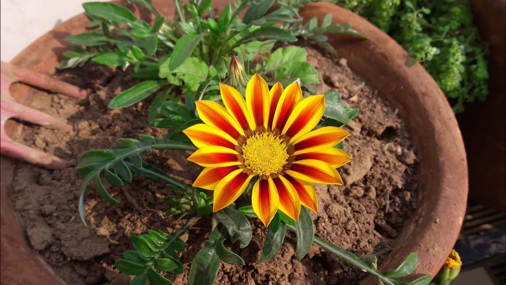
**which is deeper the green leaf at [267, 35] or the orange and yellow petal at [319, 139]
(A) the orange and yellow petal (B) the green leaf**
(B) the green leaf

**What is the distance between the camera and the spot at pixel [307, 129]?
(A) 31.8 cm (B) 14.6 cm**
(A) 31.8 cm

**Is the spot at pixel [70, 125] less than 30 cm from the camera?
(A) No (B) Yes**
(A) No

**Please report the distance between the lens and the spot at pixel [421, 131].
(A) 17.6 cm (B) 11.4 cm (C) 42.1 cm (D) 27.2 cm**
(C) 42.1 cm

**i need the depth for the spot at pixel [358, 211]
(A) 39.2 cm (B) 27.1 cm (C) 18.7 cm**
(A) 39.2 cm

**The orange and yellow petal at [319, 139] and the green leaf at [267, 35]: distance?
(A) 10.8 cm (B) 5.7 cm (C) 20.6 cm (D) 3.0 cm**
(A) 10.8 cm

